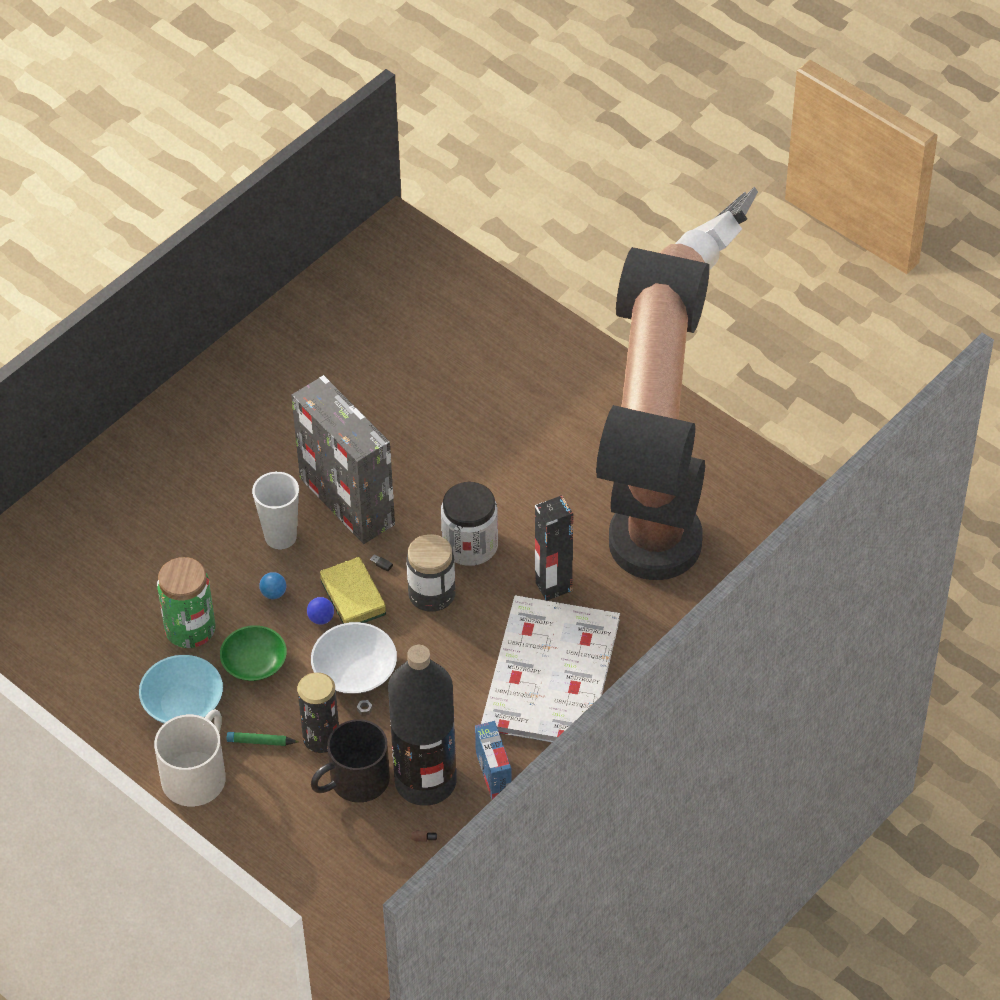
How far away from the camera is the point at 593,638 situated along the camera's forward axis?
175.94 inches

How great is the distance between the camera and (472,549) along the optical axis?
4.533 meters

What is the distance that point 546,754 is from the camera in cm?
377.8

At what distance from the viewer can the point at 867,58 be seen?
20.143 ft

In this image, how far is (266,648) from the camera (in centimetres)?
447.9

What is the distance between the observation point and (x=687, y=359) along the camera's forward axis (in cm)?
566.5

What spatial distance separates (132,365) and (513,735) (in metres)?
0.854

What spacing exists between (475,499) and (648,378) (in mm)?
350

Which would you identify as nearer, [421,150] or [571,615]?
[571,615]

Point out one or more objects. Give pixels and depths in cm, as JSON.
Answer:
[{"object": "jar", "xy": [431, 573], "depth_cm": 444.4}, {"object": "mug", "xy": [191, 758], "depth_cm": 436.5}]

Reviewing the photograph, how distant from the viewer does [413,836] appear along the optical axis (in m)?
4.273

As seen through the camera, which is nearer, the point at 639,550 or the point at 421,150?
the point at 639,550

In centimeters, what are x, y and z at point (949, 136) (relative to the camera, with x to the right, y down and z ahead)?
(87.9, -71.1, 600.6)

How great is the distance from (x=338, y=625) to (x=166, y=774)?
362 millimetres

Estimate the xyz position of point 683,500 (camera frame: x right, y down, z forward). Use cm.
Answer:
(26.4, 0.1, 442.2)

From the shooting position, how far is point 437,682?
4.127 meters

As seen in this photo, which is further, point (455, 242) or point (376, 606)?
point (455, 242)

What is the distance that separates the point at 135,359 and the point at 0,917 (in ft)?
2.844
